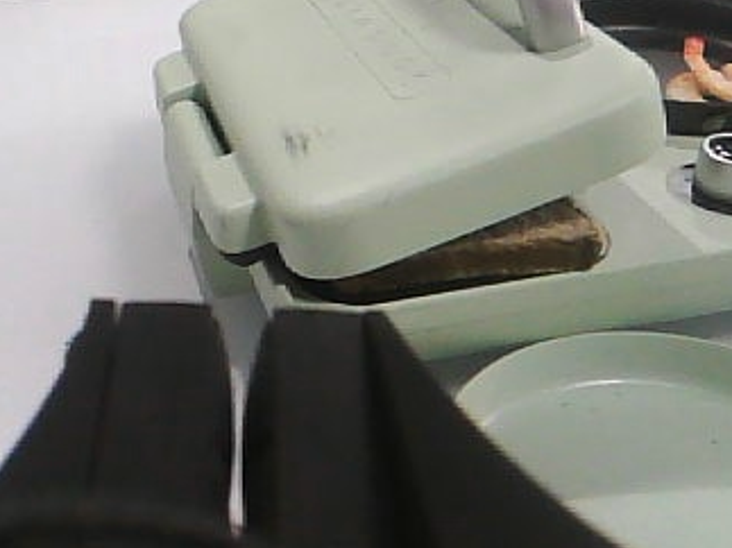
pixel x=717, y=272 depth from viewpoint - 493 mm.
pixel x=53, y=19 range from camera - 836 mm.
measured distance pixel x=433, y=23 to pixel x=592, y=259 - 132 mm.
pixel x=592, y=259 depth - 469 mm.
